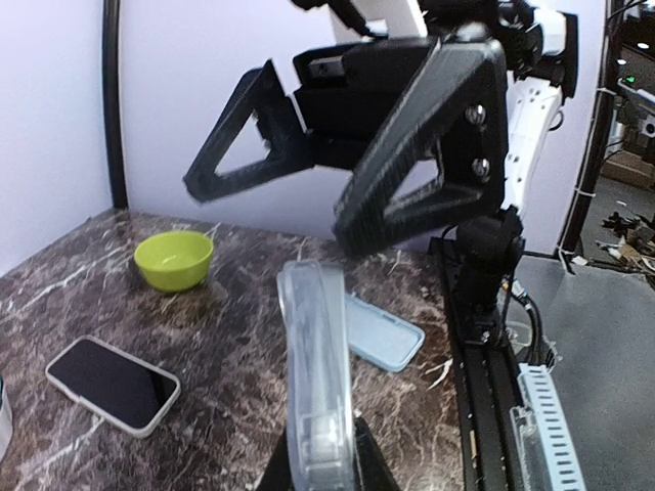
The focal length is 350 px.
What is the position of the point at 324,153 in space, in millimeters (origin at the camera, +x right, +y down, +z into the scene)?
(3, -53, 195)

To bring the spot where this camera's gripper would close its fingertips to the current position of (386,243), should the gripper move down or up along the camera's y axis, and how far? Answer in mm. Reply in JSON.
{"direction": "up", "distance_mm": 55}

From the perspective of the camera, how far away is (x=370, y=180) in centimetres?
9.4

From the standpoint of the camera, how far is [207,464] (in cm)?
24.3

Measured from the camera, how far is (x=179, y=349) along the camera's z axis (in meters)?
0.361

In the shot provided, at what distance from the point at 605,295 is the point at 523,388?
36.2 centimetres

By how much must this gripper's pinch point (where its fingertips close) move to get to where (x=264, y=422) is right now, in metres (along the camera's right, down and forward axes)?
(-0.052, 0.105, 0.197)

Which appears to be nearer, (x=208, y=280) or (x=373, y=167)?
(x=373, y=167)

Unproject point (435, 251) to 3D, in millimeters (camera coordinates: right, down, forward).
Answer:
(214, 7, 622)

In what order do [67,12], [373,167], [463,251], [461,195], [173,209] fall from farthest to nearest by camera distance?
[173,209]
[67,12]
[463,251]
[461,195]
[373,167]

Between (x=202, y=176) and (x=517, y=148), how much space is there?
0.387 metres

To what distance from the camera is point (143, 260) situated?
1.481 ft

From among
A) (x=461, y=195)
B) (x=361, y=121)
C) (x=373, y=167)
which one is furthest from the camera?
(x=361, y=121)

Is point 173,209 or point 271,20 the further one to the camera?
point 173,209

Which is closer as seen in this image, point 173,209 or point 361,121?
point 361,121

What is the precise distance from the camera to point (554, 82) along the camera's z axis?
1.167 feet

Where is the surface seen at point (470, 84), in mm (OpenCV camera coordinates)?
(48, -51, 96)

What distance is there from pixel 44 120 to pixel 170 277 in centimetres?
44.8

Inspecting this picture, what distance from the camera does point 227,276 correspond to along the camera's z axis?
1.642 ft

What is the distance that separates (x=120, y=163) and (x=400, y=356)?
74.4 cm

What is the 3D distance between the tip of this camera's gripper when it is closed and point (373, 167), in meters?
0.077

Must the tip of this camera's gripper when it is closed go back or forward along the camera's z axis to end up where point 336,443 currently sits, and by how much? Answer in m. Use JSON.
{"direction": "back", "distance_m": 0.039}

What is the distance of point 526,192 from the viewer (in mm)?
378

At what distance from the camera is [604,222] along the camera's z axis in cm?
311.3

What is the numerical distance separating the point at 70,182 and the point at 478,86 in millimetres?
776

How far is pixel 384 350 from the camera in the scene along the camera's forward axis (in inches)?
14.97
